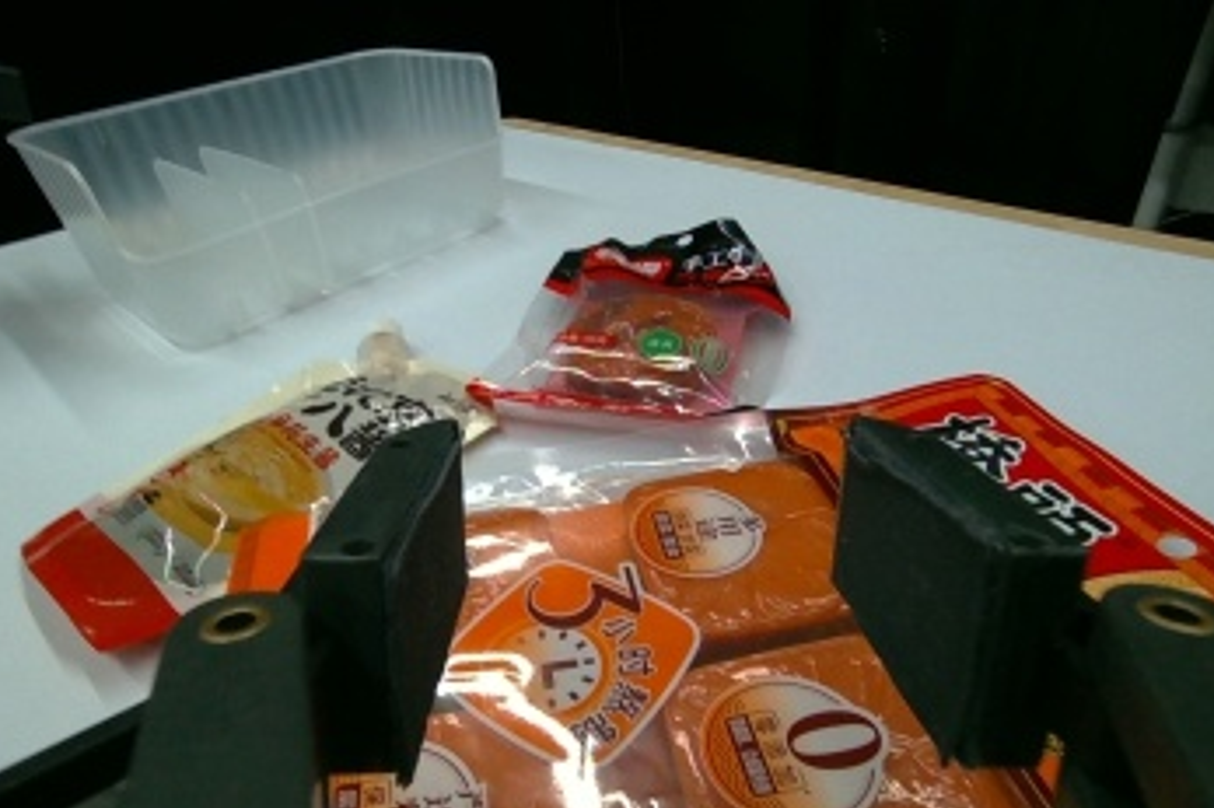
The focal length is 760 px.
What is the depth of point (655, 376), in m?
0.285
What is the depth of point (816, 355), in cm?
31.9
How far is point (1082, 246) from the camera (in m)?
0.380
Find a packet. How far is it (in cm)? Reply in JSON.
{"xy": [131, 557], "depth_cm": 23.3}
